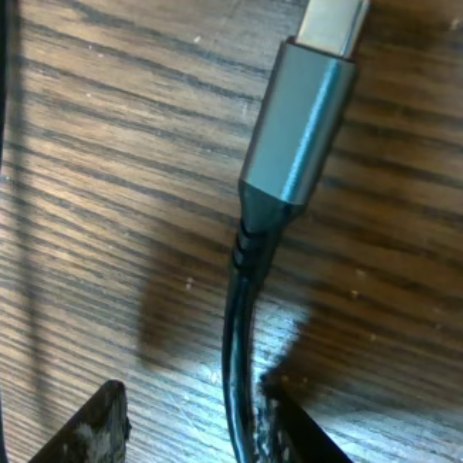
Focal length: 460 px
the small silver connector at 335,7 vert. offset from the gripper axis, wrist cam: Up 7.3 cm
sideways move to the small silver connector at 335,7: Right 1.9 cm
